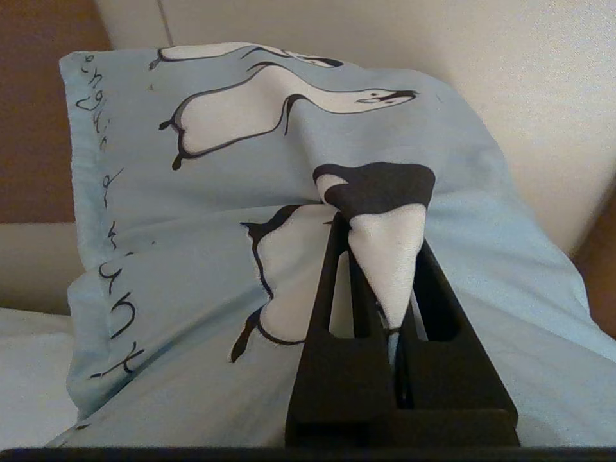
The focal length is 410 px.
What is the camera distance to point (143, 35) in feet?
1.295

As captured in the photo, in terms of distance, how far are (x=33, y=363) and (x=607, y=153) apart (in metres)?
0.772

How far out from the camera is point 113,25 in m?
0.391

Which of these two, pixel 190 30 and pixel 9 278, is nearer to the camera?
pixel 190 30

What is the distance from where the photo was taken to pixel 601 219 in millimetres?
495

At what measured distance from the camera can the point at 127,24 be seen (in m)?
0.389

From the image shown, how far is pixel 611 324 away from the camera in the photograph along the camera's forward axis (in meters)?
0.611

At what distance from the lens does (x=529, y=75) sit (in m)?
0.380

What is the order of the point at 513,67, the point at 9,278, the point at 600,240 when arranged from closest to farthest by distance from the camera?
the point at 513,67
the point at 600,240
the point at 9,278

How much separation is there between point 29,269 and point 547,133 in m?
0.750

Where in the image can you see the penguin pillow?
(203, 211)

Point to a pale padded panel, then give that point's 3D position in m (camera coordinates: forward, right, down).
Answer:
(511, 84), at (0.388, 0.200, -0.145)

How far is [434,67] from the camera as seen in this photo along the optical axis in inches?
15.11

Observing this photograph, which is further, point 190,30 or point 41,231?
point 41,231

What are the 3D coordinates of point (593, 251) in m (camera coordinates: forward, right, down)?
(0.527, 0.392, 0.028)

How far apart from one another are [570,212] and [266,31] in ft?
1.382

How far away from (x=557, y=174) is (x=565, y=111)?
8.4cm

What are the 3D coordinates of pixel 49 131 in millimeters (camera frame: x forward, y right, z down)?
(470, -281, -108)

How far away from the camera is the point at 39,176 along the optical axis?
0.523 metres
